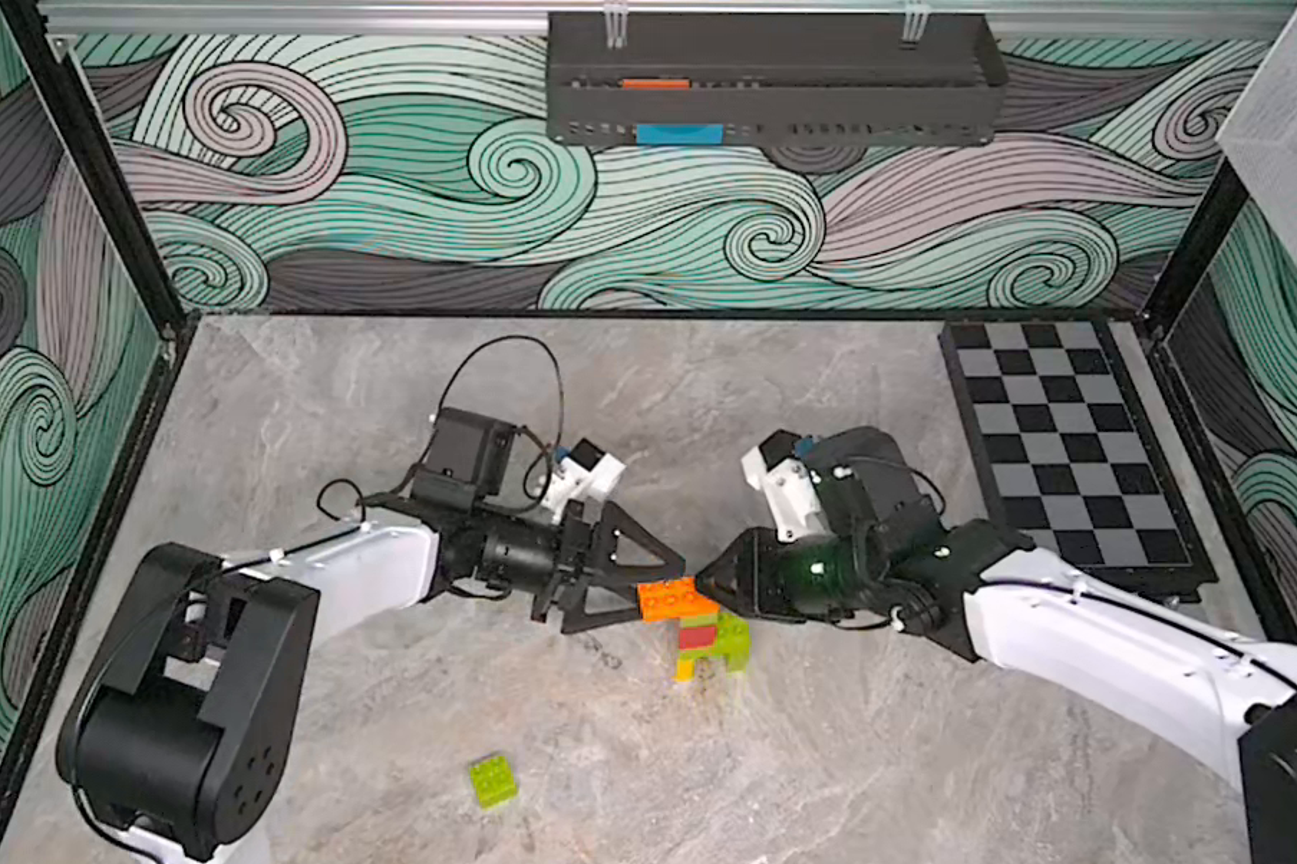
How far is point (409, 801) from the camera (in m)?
0.873
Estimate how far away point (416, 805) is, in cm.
87.4
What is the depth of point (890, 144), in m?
1.112
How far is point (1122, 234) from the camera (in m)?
1.196
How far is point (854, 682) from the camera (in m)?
0.943
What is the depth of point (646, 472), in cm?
109.0
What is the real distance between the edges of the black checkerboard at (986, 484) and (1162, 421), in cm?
20.7
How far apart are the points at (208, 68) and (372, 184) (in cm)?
20.2
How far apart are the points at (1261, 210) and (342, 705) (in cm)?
92.6
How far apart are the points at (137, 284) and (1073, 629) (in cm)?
105.3
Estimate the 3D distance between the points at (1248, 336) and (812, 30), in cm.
58.6
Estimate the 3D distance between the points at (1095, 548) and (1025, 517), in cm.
6.8
